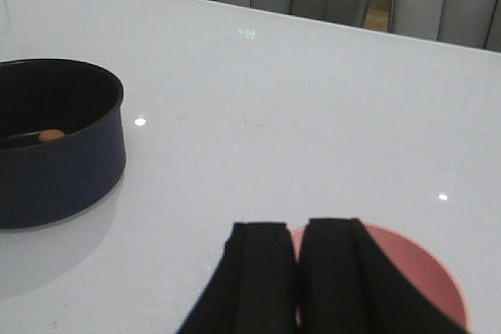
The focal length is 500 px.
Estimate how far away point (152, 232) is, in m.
0.43
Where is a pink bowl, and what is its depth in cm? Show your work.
Location: (422, 268)
Endpoints: (379, 226), (467, 313)
Apparent size = √((467 - 379)² + (313 - 226)²) = 124 px
Physical size ≈ 8.1 cm
Depth = focal length · physical size / apparent size = 500 · 8.1 / 124 = 32.7 cm
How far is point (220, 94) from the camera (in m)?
0.66
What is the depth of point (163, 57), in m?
0.75
